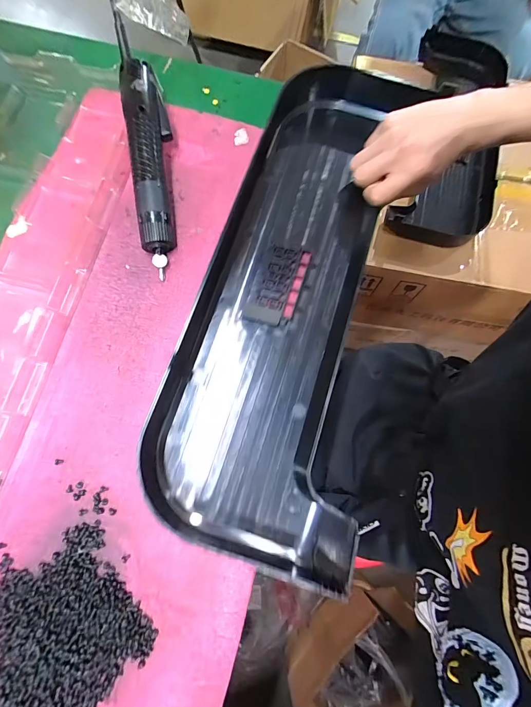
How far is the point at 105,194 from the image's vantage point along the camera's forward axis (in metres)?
0.36

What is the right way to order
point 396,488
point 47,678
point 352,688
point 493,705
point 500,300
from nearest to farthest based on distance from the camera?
point 493,705 < point 47,678 < point 396,488 < point 500,300 < point 352,688

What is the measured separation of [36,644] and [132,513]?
105 mm

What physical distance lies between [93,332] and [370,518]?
15.39 inches

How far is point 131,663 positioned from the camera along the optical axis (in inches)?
10.28

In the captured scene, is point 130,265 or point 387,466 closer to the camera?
point 130,265

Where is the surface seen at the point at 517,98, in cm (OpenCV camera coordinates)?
(23.7, -24.0, 31.5)

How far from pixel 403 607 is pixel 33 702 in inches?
30.64

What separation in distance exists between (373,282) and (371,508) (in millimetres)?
427

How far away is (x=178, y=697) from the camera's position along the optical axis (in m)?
0.26

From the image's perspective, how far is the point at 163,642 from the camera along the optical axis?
0.875 ft

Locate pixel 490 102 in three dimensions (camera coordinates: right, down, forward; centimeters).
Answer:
(21.4, -23.9, 31.9)

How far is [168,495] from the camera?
0.28 metres

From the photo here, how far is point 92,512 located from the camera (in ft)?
0.95

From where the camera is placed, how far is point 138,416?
1.016 feet

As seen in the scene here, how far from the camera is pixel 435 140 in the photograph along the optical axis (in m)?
0.32

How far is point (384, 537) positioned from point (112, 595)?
0.32 metres

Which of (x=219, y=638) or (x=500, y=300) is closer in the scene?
(x=219, y=638)

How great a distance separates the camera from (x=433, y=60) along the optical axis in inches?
27.71

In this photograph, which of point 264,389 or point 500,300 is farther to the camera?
point 500,300

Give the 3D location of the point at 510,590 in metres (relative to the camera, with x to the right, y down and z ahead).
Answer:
(0.150, 0.146, 0.206)

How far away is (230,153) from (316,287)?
0.628ft

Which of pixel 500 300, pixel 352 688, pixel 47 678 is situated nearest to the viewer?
pixel 47 678
